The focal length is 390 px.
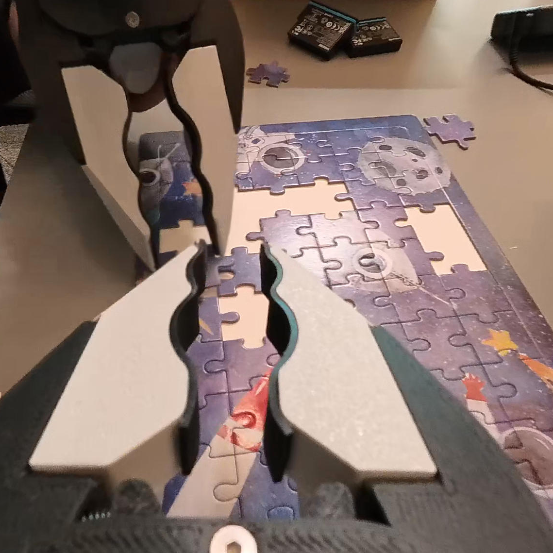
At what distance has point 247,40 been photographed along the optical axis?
0.381 metres

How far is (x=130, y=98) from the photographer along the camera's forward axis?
217 mm

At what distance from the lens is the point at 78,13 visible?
15.5 cm

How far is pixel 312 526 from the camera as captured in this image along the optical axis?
5.3cm

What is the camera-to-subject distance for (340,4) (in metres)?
0.440

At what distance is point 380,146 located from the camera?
29.8 cm

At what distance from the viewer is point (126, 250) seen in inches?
8.85

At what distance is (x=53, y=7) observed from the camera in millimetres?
151

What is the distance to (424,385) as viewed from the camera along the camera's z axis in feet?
0.270
